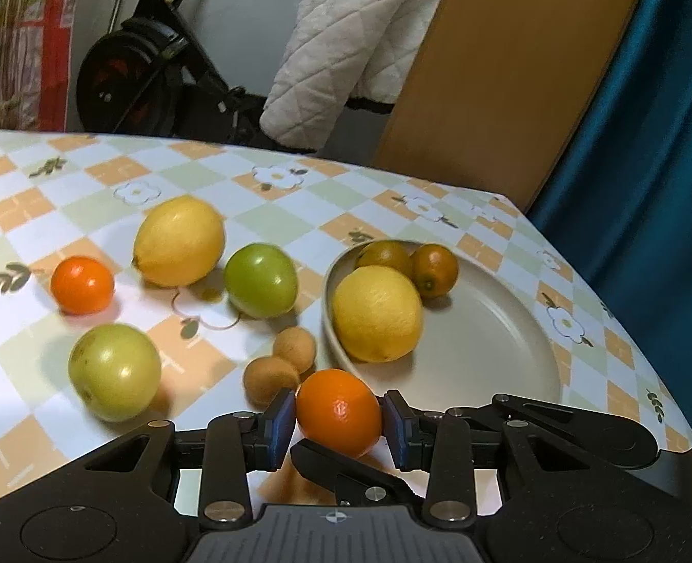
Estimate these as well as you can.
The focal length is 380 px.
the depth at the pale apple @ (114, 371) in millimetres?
141

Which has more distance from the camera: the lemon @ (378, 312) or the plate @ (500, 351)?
plate

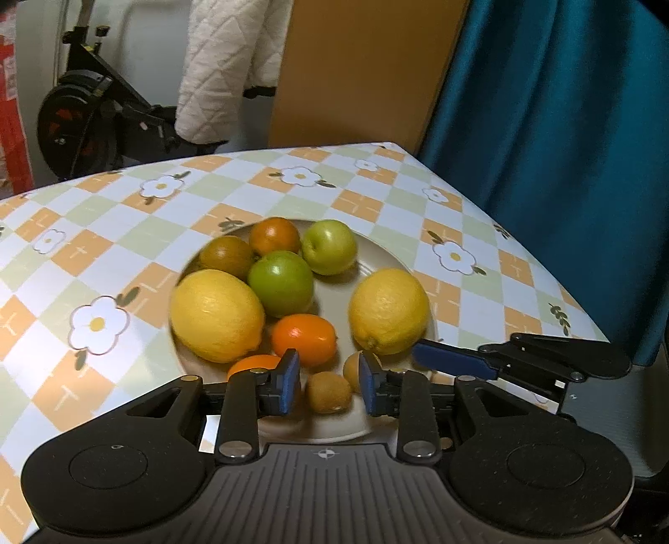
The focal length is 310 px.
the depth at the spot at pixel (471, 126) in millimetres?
511

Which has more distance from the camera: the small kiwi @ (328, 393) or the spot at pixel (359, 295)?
spot at pixel (359, 295)

